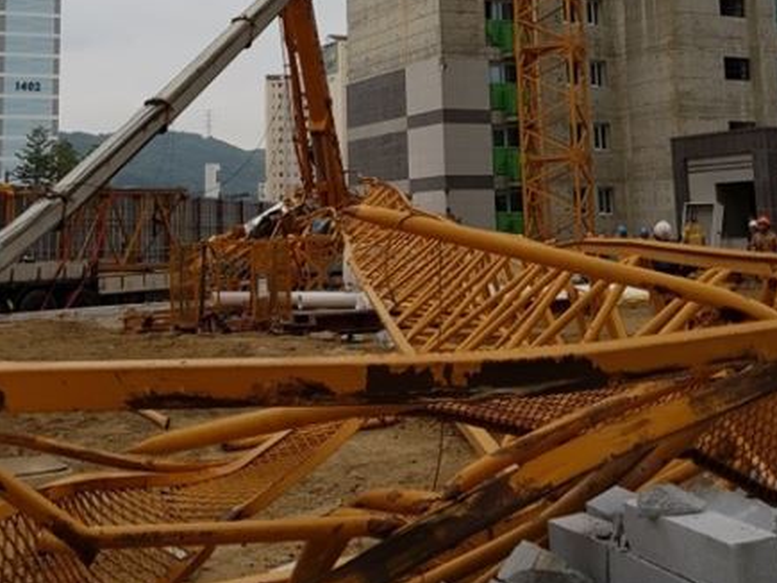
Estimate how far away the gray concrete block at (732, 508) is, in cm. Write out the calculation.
Endpoints: (698, 491), (775, 518)
Real size ≈ 31.7 cm
Size in pixels = √((775 - 698)² + (518 - 491)²) = 82 px
Focal length ≈ 760 px
Distance = focal length · real size / size in pixels = 760 · 31.7 / 82 = 293.8 cm
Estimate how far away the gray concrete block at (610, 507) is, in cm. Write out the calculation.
Endpoints: (616, 486), (601, 519)
Real size ≈ 13.3 cm
Size in pixels = √((616 - 601)² + (519 - 486)²) = 36 px
Distance = focal length · real size / size in pixels = 760 · 13.3 / 36 = 280.8 cm
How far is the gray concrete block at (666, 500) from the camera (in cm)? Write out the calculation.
Endpoints: (638, 509), (703, 501)
Real size ≈ 22.4 cm
Size in pixels = √((703 - 638)² + (509 - 501)²) = 65 px
Distance = focal length · real size / size in pixels = 760 · 22.4 / 65 = 261.9 cm
